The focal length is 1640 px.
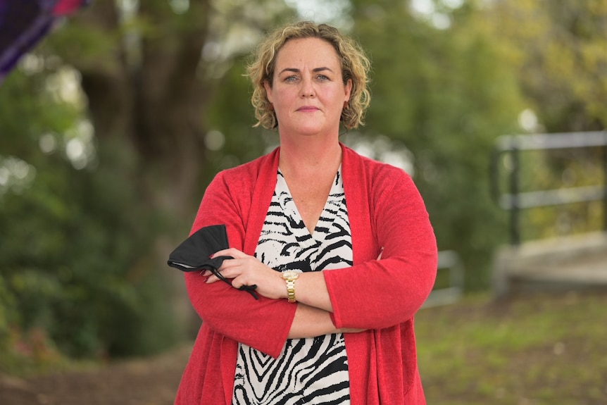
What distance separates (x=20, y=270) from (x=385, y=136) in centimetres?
1897

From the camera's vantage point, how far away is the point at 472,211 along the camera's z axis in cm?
4012

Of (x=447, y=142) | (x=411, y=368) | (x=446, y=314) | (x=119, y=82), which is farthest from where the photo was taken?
(x=447, y=142)

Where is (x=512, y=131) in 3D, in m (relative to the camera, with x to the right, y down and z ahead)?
(4.97, -1.69, 38.97)

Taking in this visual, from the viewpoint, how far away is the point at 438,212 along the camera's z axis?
3931 cm

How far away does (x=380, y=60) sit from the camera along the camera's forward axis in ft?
87.5

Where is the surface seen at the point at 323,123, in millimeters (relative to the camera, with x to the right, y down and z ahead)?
(56, -220, 4570)

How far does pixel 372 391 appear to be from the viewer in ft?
14.0

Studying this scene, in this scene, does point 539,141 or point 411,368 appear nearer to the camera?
point 411,368

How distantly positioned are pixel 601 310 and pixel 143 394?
389 cm

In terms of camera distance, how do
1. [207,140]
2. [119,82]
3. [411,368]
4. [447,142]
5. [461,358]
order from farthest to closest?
[447,142]
[207,140]
[119,82]
[461,358]
[411,368]

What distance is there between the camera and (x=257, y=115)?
5141 millimetres

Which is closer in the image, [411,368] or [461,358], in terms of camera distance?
[411,368]

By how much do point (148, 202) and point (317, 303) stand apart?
17.4 m

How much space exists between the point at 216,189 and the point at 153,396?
6733mm

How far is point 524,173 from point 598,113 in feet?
11.8

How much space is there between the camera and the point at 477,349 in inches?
497

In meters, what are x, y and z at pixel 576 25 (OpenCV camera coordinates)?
(5.78, -3.74, 34.69)

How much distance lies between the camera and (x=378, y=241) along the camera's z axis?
179 inches

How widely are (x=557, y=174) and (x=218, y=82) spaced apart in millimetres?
17191

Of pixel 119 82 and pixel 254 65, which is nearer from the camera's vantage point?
pixel 254 65

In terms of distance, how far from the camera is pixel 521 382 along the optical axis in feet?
34.7

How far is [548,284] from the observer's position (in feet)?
49.6
